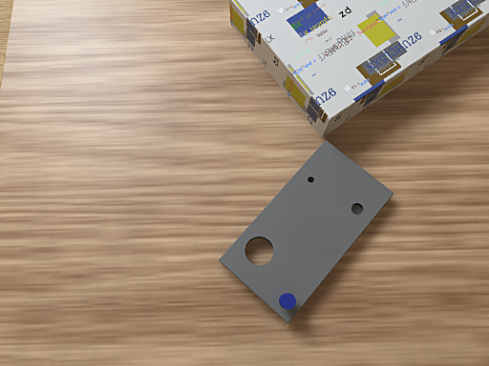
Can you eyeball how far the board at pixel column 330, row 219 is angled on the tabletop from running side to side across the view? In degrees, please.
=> 49
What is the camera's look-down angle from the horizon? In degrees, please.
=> 74
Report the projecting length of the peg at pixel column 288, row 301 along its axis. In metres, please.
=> 0.013
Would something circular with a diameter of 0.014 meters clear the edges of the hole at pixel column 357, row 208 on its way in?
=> No
